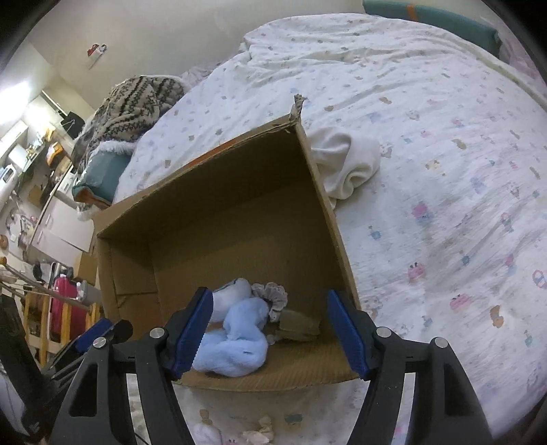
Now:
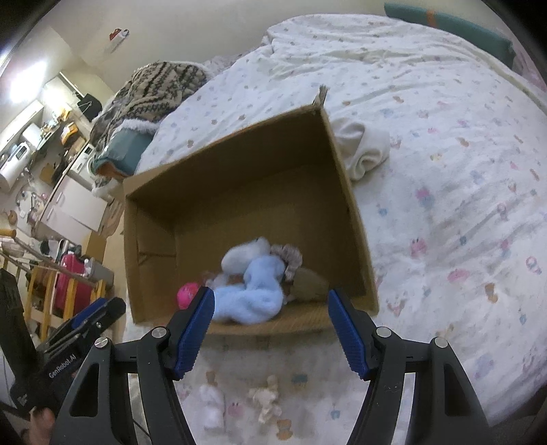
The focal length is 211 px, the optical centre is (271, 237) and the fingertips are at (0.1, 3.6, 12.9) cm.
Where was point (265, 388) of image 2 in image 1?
[258, 431]
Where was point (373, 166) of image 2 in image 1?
[362, 182]
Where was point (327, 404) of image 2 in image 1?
[323, 441]
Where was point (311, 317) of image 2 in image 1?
[298, 370]
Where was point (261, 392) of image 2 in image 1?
[254, 435]
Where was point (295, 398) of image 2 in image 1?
[291, 437]
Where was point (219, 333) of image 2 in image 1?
[202, 386]
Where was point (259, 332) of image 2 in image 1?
[242, 389]
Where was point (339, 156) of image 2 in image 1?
[317, 178]
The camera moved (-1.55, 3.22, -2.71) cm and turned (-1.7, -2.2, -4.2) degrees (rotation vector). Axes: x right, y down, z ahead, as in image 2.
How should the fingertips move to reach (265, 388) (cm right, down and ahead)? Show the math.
In image 1: (258, 431)
Lens distortion: too large to triangulate
Depth: about 17.5 cm
Right of the camera: about -0.7 cm
Down from the camera: about 15.5 cm
From the fingertips = (right, down, depth) - fingertips = (-0.7, 15.5, 17.5) - (0.1, 3.6, 12.9) = (-0.8, 11.9, 4.6) cm
Is that point where the fingertips would close? no
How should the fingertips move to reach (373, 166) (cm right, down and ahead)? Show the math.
In image 1: (362, 182)
Lens distortion: too large to triangulate
Depth: about 25.3 cm
Right of the camera: about 13.8 cm
Down from the camera: about -9.7 cm
From the fingertips = (right, down, depth) - fingertips = (13.8, -9.7, 25.3) - (0.1, 3.6, 12.9) = (13.7, -13.3, 12.4) cm
Is that point where the fingertips would close? no
